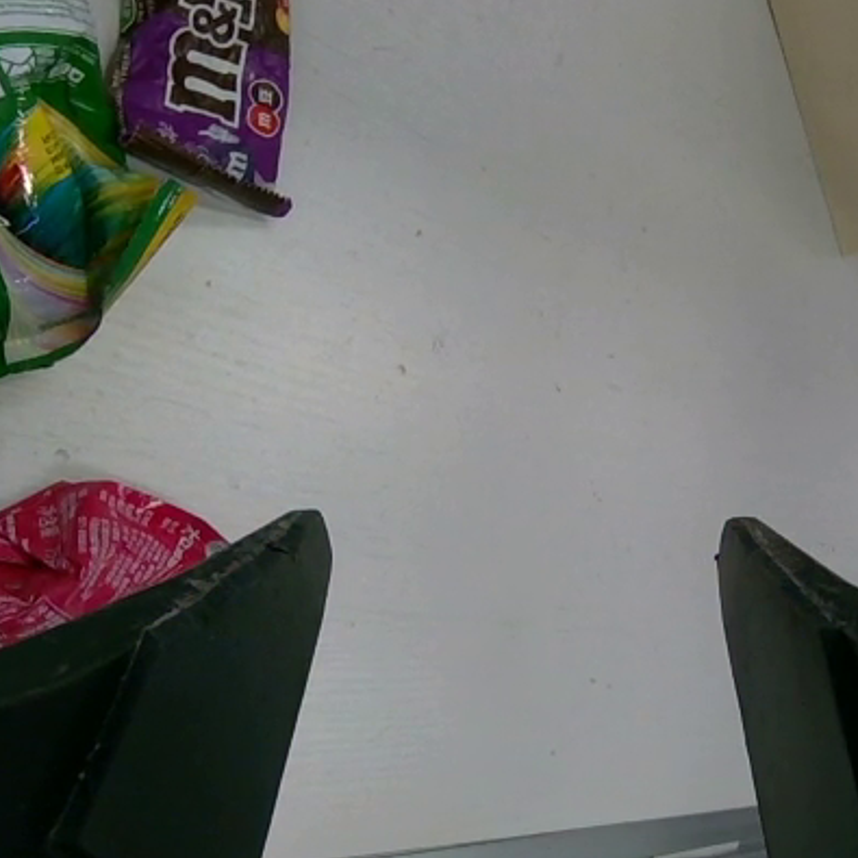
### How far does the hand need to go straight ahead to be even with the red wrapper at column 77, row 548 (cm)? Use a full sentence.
The gripper's remaining advance to be level with the red wrapper at column 77, row 548 is 4.2 cm.

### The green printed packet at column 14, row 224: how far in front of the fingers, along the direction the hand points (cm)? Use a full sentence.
Looking down the gripper's axis, the fingertips are behind the green printed packet at column 14, row 224 by 10.2 cm.

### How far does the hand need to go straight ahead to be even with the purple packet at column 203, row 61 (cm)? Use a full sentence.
Along the tool axis, the purple packet at column 203, row 61 sits beyond the tool tip by 18.0 cm.

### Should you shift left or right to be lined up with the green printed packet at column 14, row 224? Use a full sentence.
From the hand's current position, the green printed packet at column 14, row 224 is to the left.

